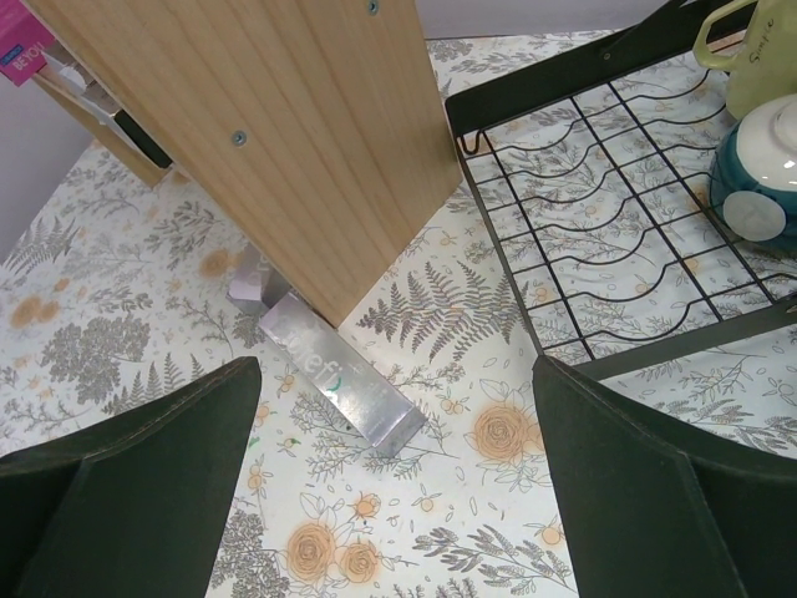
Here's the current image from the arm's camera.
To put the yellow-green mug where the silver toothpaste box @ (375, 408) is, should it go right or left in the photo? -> left
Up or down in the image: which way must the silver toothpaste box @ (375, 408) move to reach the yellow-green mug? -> up
